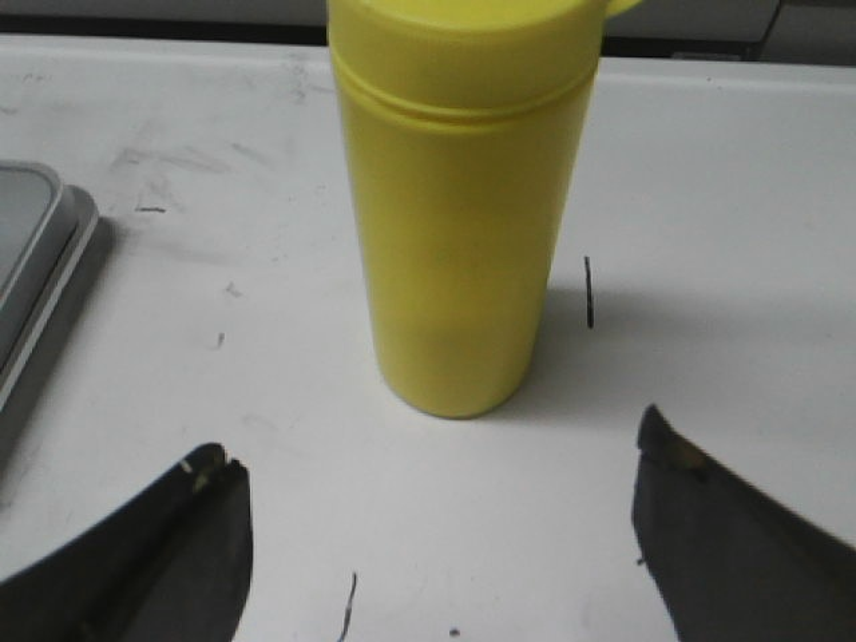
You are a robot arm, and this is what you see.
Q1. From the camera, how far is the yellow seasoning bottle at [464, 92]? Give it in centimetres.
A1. 13.5

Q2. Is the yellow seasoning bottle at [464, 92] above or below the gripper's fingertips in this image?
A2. above

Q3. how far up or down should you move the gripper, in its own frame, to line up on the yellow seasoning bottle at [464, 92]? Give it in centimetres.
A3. up 6.4

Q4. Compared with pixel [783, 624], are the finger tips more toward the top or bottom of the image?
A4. top

